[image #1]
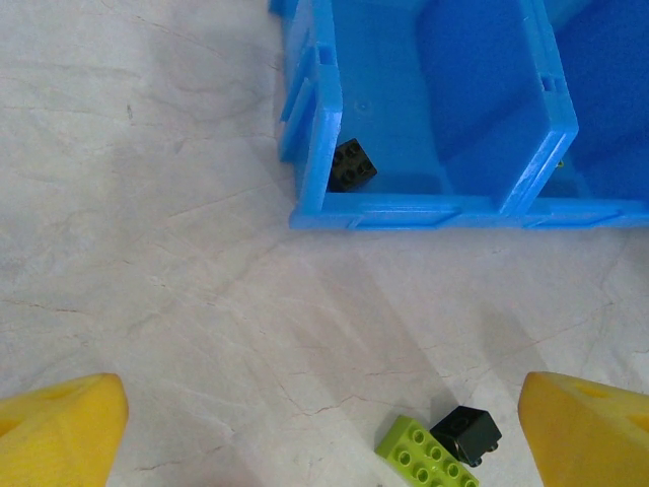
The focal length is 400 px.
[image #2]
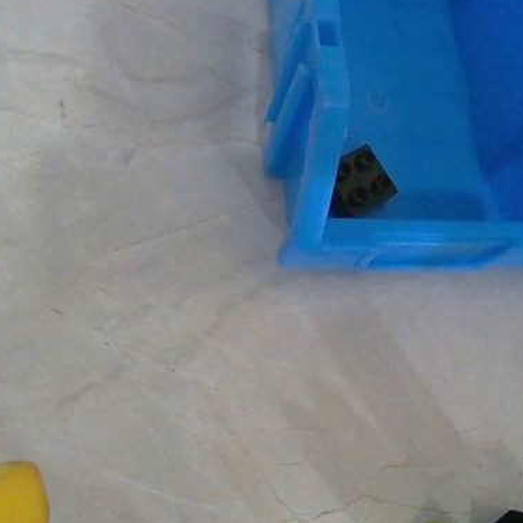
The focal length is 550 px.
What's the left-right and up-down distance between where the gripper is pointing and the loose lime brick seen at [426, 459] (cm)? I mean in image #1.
Right: 6.9cm; down: 16.3cm.

